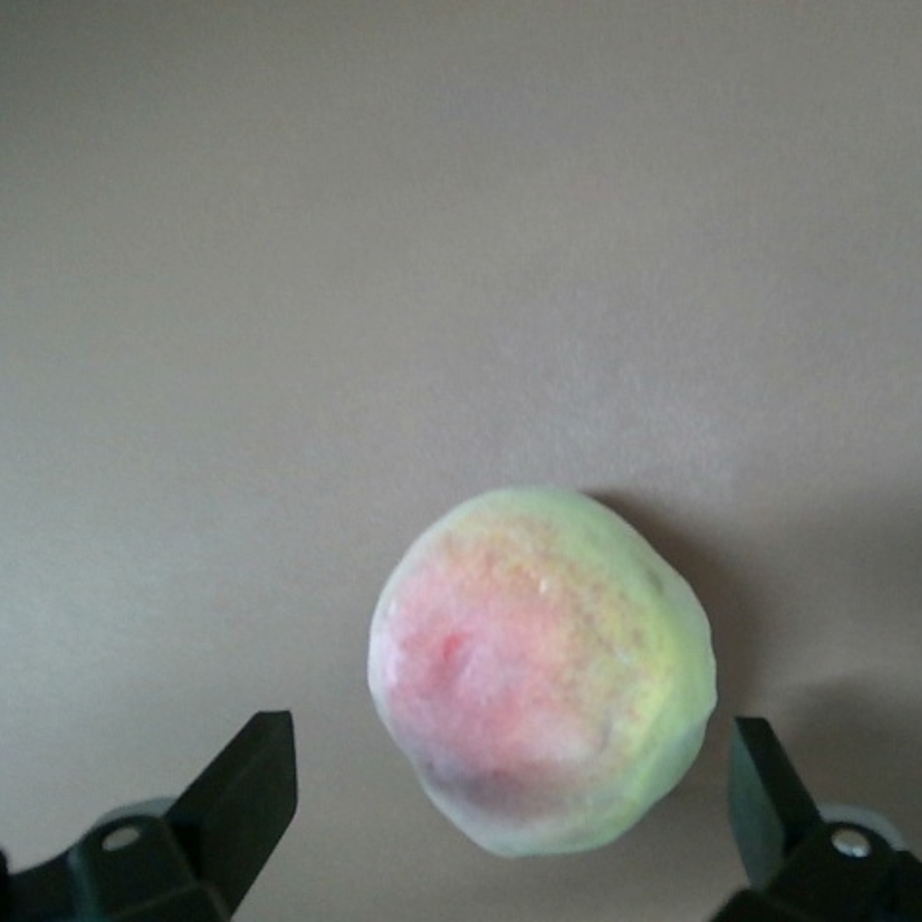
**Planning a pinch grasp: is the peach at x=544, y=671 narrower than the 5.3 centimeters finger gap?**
No

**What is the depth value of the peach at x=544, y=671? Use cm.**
15 centimeters or so.

